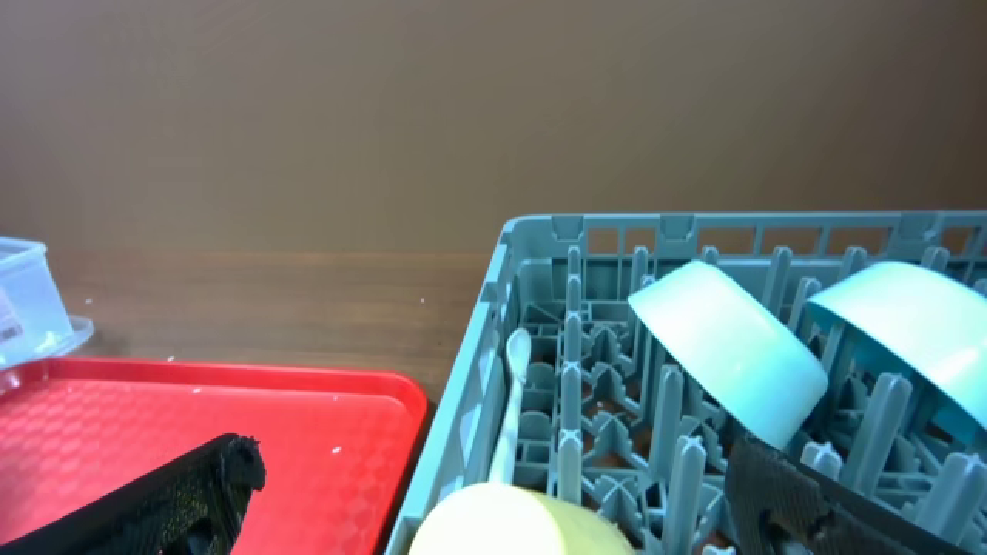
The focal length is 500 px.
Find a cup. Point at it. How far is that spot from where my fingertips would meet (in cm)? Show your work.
Where the fingertips would meet: at (487, 459), depth ≈ 9.5 cm
Cup: at (734, 347), depth ≈ 24.9 cm
Forward = object depth - fingertip depth = 24.9 - 9.5 = 15.4 cm
Right of the fingertips ≈ 12.3 cm
Down from the fingertips ≈ 0.1 cm
Straight-line distance = √(forward² + right² + down²) = √(15.4² + 12.3² + 0.1²) = 19.7 cm
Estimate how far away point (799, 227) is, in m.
0.421
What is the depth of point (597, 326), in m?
0.439
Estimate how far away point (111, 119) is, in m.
0.650
